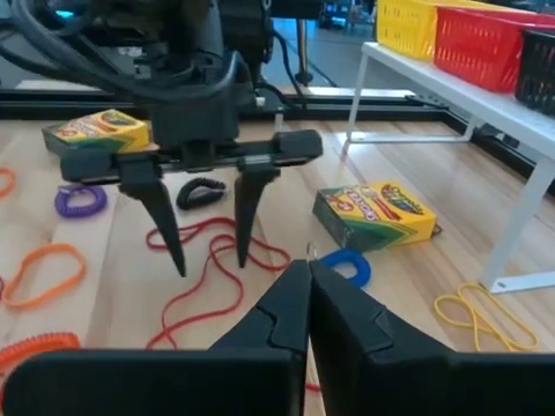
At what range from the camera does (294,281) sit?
88mm

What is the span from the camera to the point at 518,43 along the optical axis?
304 mm

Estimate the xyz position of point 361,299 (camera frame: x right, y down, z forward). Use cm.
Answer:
(1.8, 1.9, 7.8)

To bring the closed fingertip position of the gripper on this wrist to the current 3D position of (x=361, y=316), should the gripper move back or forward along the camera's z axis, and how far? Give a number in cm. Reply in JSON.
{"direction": "back", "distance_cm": 3.8}

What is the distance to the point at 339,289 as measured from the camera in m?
0.084

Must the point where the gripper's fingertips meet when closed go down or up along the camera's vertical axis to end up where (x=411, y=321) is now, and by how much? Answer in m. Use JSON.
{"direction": "down", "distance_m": 0.067}

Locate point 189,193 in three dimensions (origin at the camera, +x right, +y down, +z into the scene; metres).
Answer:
(-0.091, -0.015, 0.388)

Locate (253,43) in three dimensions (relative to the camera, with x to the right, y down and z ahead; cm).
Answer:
(-3.3, -22.9, 52.4)

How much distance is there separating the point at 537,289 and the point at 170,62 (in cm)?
35.0

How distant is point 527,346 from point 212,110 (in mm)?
279

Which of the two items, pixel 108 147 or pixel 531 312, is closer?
pixel 531 312

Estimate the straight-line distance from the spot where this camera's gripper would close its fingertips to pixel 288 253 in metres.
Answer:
0.228

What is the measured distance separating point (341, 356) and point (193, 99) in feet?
0.585

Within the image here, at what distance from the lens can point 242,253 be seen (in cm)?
28.7

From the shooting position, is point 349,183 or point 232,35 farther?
point 232,35

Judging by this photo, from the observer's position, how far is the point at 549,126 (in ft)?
0.885

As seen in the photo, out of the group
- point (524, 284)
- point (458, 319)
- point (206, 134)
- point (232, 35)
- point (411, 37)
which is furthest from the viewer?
point (232, 35)

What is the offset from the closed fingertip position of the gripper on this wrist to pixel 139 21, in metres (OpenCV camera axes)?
(-0.092, -0.129, 0.110)

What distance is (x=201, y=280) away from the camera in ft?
0.979

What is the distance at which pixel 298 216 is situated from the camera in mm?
384

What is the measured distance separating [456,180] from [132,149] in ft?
1.361

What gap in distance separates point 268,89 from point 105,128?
10.10 inches

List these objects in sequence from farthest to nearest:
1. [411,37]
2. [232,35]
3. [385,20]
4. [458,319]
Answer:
1. [232,35]
2. [385,20]
3. [411,37]
4. [458,319]

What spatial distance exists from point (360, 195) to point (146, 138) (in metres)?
0.282

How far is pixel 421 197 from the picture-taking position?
0.442 m

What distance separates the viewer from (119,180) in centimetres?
25.6

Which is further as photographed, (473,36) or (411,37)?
(411,37)
